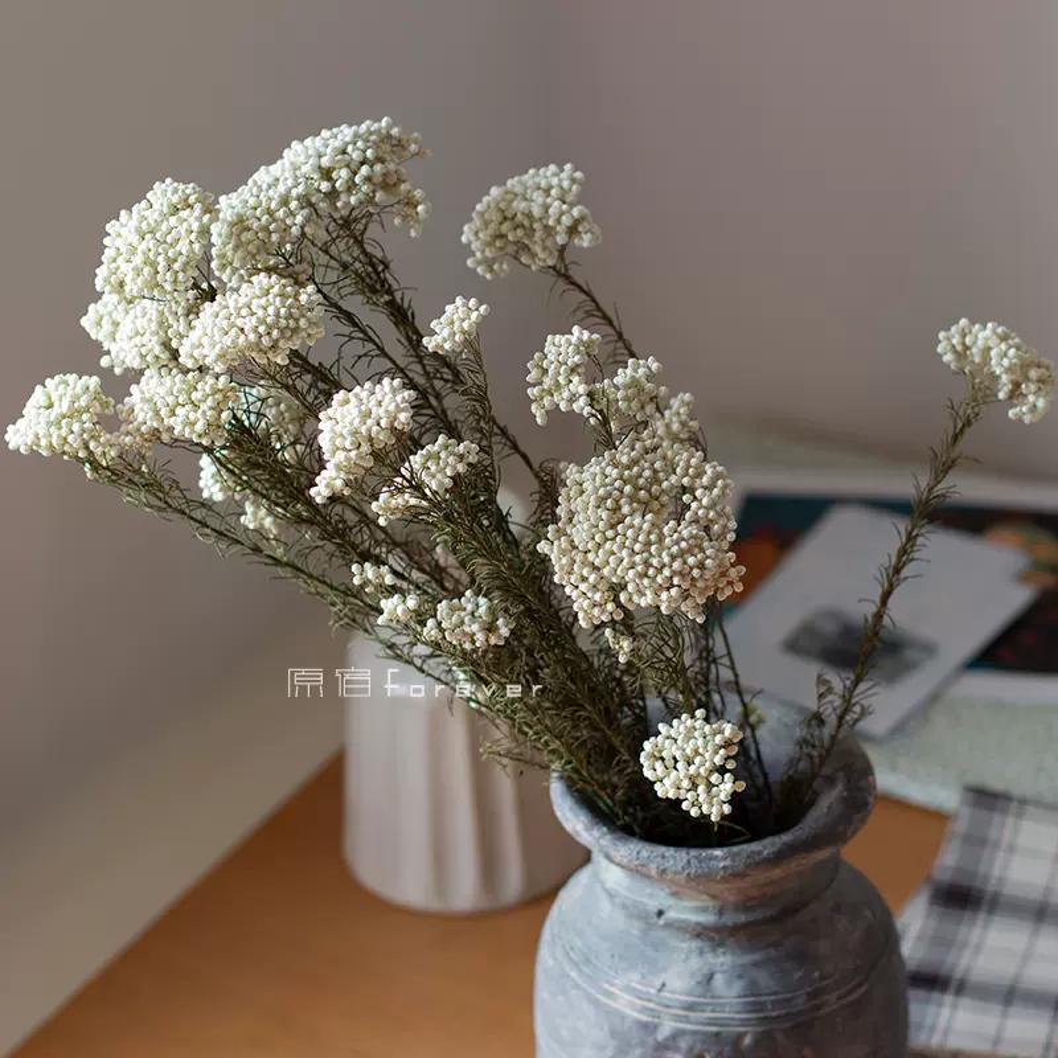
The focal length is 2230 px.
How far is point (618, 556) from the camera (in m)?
0.630
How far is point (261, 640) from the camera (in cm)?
119.2
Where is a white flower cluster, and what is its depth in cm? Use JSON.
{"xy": [316, 195], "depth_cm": 65.8}
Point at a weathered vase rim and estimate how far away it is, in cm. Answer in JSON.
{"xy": [745, 858], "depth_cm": 69.7}
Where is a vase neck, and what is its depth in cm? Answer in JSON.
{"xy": [724, 892], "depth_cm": 71.0}
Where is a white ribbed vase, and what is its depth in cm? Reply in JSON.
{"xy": [442, 802], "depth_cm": 98.6}
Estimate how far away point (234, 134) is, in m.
1.073
